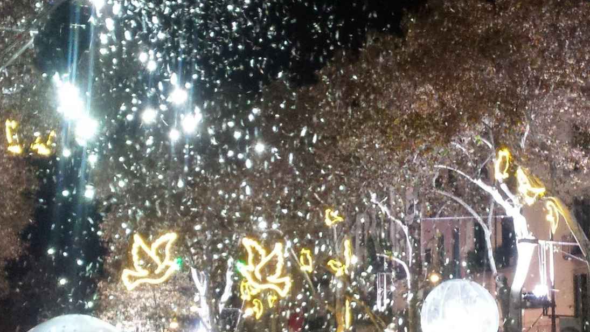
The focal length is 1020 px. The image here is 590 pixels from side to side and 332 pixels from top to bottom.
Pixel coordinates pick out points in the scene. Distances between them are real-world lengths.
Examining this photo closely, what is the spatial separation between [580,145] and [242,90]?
9468mm

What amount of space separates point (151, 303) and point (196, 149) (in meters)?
11.1

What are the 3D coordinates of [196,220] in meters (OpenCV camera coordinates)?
(-2.62, 1.44, 27.47)

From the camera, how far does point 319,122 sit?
88.2 ft

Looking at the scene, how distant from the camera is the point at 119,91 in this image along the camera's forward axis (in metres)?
27.8

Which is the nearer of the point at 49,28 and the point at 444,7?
the point at 49,28

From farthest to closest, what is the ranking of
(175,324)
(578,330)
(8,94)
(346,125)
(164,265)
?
(175,324)
(578,330)
(346,125)
(8,94)
(164,265)

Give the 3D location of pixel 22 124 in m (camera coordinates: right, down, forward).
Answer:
(-5.63, -0.86, 21.53)

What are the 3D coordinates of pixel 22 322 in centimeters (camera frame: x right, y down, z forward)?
(-1095, 629, 4188)

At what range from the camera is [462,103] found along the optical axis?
69.4 ft

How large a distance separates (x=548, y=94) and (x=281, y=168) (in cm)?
865

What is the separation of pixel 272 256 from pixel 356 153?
33.5 feet

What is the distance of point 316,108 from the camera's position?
27202 mm

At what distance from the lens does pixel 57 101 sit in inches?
878

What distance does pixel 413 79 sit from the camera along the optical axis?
2185 centimetres

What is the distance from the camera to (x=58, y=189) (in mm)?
41422

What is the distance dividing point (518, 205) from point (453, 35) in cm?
388

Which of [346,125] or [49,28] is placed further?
[346,125]

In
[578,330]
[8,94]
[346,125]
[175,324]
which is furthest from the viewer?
[175,324]

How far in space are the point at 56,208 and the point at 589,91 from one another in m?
26.5

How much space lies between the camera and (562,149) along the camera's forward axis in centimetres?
2258

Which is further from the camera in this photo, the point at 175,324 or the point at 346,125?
the point at 175,324

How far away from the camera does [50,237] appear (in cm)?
4284
